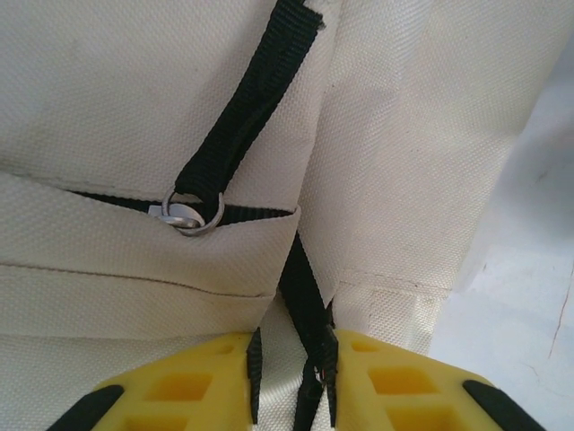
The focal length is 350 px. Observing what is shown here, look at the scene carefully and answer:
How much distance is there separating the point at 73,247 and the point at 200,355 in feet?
0.112

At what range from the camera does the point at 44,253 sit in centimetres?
7.0

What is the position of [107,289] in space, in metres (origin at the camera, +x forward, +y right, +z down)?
(0.075, -0.039, 0.016)

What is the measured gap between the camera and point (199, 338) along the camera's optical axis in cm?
8.5

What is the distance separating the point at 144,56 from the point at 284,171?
0.126 ft

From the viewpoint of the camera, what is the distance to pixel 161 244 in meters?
0.075

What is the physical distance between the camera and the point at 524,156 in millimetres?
136

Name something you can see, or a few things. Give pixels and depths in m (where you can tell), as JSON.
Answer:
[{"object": "small metal ring", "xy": [195, 214]}, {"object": "black strap", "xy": [305, 296], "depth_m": 0.092}]

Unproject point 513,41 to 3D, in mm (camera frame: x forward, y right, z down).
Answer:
(106, 69, -53)

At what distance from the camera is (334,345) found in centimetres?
7.9

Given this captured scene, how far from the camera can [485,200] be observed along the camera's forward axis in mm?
115

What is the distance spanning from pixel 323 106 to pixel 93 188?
5.6 cm

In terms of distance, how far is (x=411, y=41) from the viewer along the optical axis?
0.092m

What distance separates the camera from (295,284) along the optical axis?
9.2 cm

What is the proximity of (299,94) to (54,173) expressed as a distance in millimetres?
55

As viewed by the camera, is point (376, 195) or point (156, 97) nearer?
point (156, 97)

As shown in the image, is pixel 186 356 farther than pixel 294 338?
No

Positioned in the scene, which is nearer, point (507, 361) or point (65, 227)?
point (65, 227)
